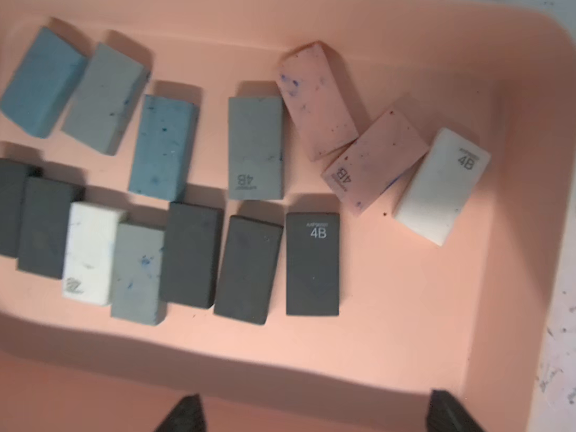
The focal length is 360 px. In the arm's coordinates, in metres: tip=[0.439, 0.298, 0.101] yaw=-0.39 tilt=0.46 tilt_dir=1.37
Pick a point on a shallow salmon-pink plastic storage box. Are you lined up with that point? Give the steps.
Shallow salmon-pink plastic storage box: pixel (8, 362)
Spot straight below the gripper: (321, 317)
Gap right in the image ≈ -0.167 m
Gap up in the image ≈ -0.031 m
Image right, in the arm's axes = (cos(yaw), sin(yaw)) = (cos(-0.39), sin(-0.39)) = (0.925, -0.380)
Image up, in the arm's axes = (-sin(yaw), cos(yaw)) = (0.380, 0.925)
Move = gap right · image right + gap up · image up = -0.167 · (0.925, -0.380) + (-0.031) · (0.380, 0.925) = (-0.166, 0.035) m
Target = tip + move = (0.439, 0.298) + (-0.166, 0.035) = (0.273, 0.333) m
Length of the move = √((-0.166)² + 0.035²) = 0.170 m
Lined up (within 0.02 m)? 0.170 ≥ 0.02, so no
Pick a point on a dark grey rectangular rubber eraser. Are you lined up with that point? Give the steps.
Dark grey rectangular rubber eraser: pixel (314, 229)
Spot straight below the gripper: (321, 317)
Gap right in the image ≈ -0.004 m
Gap up in the image ≈ 0.038 m
Image right, in the arm's axes = (cos(yaw), sin(yaw)) = (cos(-0.39), sin(-0.39)) = (0.925, -0.380)
Image up, in the arm's axes = (-sin(yaw), cos(yaw)) = (0.380, 0.925)
Move = gap right · image right + gap up · image up = -0.004 · (0.925, -0.380) + 0.038 · (0.380, 0.925) = (0.011, 0.037) m
Target = tip + move = (0.439, 0.298) + (0.011, 0.037) = (0.450, 0.335) m
Length of the move = √(0.011² + 0.037²) = 0.039 m
Lined up (within 0.02 m)? 0.039 ≥ 0.02, so no
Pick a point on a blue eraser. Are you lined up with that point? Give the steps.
Blue eraser: pixel (46, 76)
Spot straight below the gripper: (321, 317)
Gap right in the image ≈ -0.134 m
Gap up in the image ≈ 0.106 m
Image right, in the arm's axes = (cos(yaw), sin(yaw)) = (cos(-0.39), sin(-0.39)) = (0.925, -0.380)
Image up, in the arm's axes = (-sin(yaw), cos(yaw)) = (0.380, 0.925)
Move = gap right · image right + gap up · image up = -0.134 · (0.925, -0.380) + 0.106 · (0.380, 0.925) = (-0.084, 0.149) m
Target = tip + move = (0.439, 0.298) + (-0.084, 0.149) = (0.355, 0.447) m
Length of the move = √((-0.084)² + 0.149²) = 0.171 m
Lined up (within 0.02 m)? 0.171 ≥ 0.02, so no
